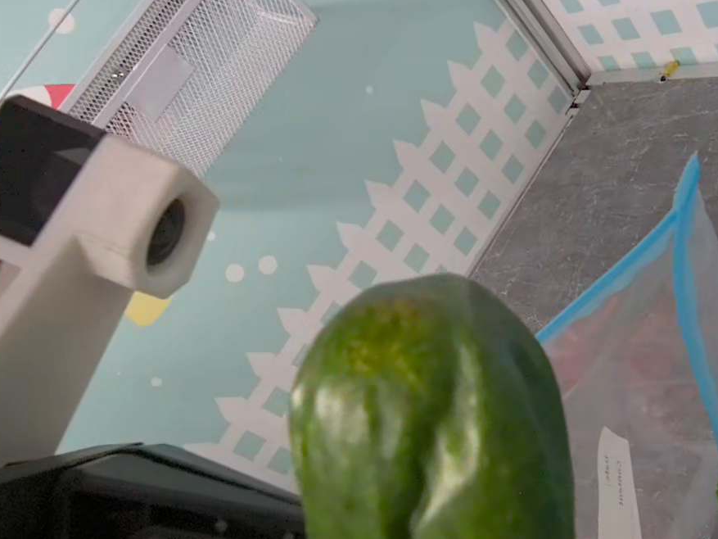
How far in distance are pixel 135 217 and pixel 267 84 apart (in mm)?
379

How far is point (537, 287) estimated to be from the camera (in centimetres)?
57.1

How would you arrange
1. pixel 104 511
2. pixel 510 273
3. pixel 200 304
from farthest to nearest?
pixel 200 304
pixel 510 273
pixel 104 511

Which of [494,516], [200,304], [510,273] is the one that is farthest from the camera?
[200,304]

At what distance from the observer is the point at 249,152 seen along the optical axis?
2.121 ft

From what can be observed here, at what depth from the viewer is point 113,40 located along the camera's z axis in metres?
0.554

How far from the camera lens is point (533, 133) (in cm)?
76.3

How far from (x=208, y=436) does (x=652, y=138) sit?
0.600m

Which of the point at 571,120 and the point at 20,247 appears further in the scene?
the point at 571,120

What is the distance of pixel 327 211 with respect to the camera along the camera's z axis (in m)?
0.689

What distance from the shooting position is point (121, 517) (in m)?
0.129

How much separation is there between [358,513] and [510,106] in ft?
2.459

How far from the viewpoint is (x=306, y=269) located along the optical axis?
2.282 feet

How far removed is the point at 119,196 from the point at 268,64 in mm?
380

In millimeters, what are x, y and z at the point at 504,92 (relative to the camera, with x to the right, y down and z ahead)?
(204, -229, 735)

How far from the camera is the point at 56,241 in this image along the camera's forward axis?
0.140 meters

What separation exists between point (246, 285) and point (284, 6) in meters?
0.304

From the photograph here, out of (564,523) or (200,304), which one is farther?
(200,304)

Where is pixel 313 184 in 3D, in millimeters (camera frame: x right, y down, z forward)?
(-48, -94, 677)

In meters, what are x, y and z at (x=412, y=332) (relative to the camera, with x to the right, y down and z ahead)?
(0.007, 0.007, 0.065)

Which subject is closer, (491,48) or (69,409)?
(69,409)

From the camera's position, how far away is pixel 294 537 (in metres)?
0.133

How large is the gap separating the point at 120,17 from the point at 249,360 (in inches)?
14.17
